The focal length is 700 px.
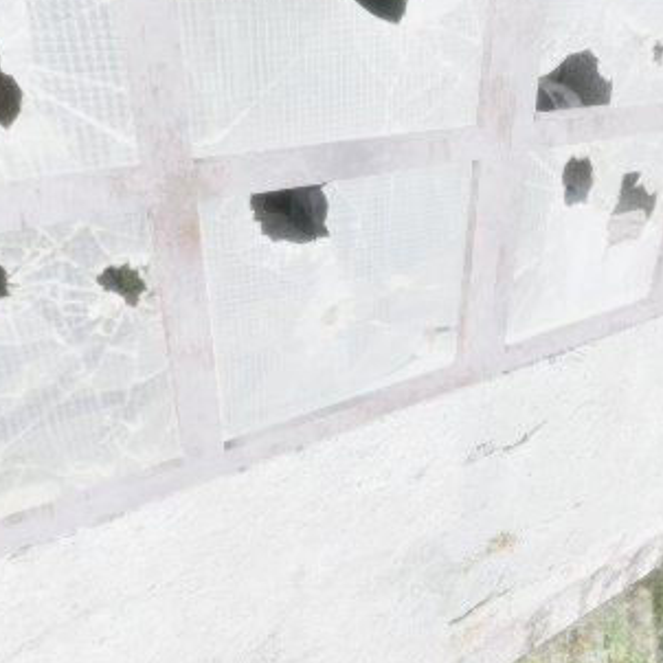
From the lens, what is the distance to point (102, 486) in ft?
9.32

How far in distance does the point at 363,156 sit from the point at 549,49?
11.7 m

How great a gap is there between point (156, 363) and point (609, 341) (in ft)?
18.5

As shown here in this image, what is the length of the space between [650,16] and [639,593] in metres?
27.6

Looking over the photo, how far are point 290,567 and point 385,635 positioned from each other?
1.04m

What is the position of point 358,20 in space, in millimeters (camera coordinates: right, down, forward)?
(477, -4852, 10736)

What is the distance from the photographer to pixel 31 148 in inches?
327

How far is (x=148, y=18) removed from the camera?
2058 millimetres

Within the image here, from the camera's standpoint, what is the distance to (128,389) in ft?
25.9

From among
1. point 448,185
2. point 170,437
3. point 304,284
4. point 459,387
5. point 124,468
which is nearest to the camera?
point 124,468

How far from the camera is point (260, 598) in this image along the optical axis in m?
3.44

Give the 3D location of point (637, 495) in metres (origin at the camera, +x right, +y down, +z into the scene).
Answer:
(2.24, 1.19, 4.88)

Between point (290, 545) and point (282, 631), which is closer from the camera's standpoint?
point (290, 545)

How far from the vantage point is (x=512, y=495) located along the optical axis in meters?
4.07

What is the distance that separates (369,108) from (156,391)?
5.32 meters

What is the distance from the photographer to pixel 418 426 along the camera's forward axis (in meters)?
3.38

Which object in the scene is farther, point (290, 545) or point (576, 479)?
point (576, 479)

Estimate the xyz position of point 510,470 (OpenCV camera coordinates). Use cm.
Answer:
(104, 79, 394)

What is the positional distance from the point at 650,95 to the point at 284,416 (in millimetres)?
11950

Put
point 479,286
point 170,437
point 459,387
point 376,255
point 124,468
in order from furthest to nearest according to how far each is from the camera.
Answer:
1. point 376,255
2. point 170,437
3. point 459,387
4. point 479,286
5. point 124,468

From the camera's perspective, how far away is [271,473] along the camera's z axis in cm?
309

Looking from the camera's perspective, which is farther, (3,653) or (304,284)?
(304,284)

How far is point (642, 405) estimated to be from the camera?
4310mm
